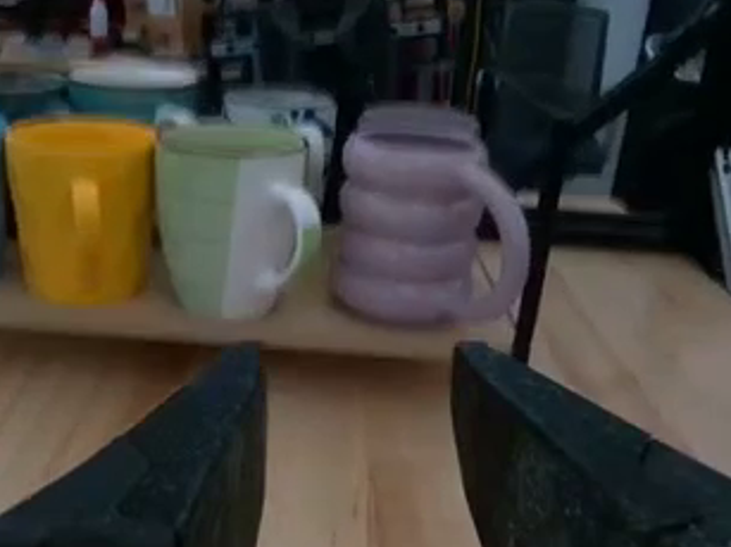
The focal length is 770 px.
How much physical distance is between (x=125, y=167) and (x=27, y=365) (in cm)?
14.7

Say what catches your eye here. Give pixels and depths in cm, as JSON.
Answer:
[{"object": "mugs", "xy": [227, 222], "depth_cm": 40.9}]

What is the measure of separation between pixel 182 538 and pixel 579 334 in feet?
1.843

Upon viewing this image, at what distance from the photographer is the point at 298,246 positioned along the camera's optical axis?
1.356 ft

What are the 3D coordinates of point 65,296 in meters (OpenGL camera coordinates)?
(-0.177, -0.013, -0.442)

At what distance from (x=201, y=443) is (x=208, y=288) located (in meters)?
0.368

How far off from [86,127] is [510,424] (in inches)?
17.48

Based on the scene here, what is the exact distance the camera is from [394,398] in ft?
1.566

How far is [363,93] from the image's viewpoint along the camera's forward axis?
0.586m

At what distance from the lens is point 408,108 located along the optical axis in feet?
1.813

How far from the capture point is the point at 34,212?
1.381ft

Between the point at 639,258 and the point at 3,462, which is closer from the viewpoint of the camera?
the point at 3,462

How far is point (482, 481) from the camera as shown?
0.315ft

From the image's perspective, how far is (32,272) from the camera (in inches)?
17.49

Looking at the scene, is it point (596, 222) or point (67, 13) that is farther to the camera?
point (67, 13)

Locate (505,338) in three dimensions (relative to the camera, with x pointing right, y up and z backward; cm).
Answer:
(8.3, -3.9, -47.5)

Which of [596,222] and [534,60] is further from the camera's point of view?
[534,60]

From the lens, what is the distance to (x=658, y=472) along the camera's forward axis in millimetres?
71
